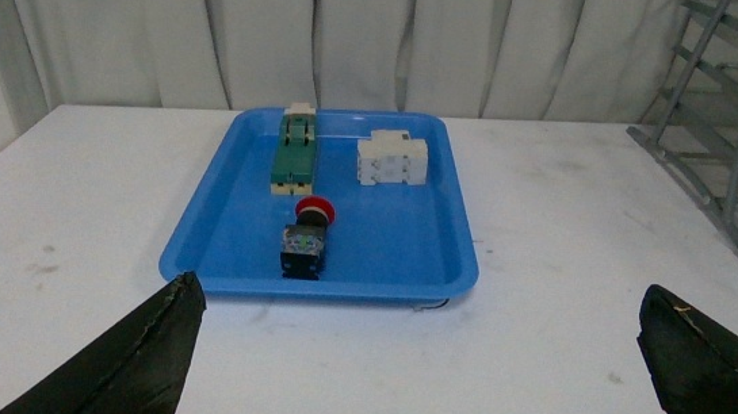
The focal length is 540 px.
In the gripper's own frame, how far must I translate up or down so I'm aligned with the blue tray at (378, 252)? Go 25.2 centimeters down.
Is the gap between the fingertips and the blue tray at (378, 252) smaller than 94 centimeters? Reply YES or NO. YES
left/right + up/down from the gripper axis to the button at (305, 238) It's 5.9 centimeters to the left and 22.0 centimeters down.
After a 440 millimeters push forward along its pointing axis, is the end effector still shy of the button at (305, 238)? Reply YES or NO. NO
